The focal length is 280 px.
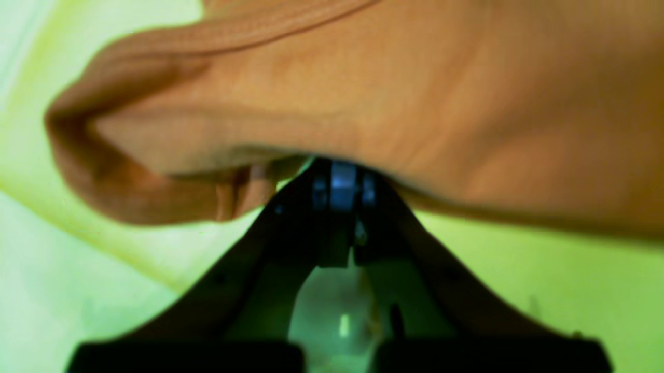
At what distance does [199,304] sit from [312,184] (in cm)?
5.5

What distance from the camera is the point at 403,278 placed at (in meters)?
0.072

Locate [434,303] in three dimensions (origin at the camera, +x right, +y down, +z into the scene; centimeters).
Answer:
(2.0, 2.3, 5.7)

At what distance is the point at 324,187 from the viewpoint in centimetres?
9.8

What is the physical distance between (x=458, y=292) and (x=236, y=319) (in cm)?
4.5

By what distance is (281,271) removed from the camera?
0.079 meters

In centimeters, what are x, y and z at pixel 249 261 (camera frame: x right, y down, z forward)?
(-2.1, 1.7, 6.7)

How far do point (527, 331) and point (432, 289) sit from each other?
0.017 metres

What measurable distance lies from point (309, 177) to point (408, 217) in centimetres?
3.9

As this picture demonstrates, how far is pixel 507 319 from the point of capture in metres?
0.053

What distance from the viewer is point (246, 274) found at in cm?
6.3

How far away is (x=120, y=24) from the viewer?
127 mm

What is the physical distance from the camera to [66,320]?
127mm

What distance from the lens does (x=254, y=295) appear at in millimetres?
61

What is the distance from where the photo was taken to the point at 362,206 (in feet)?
0.313

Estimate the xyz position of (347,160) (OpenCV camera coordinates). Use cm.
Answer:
(0.4, -1.0, 10.3)
